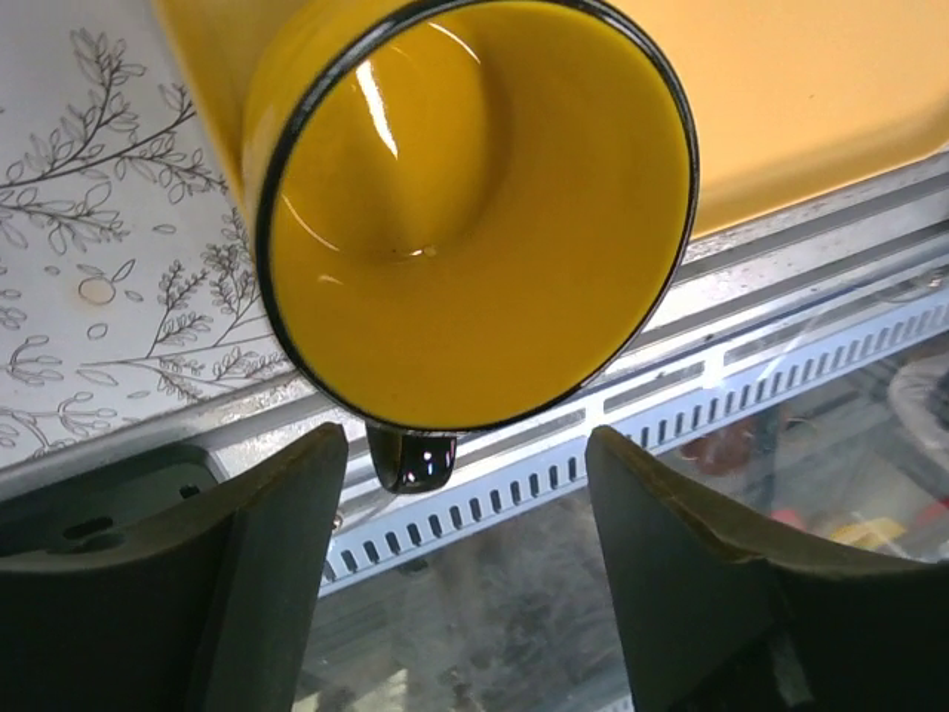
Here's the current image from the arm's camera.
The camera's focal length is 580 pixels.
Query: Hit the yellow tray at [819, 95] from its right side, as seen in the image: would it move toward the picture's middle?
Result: yes
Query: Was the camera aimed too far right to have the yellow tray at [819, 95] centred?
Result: no
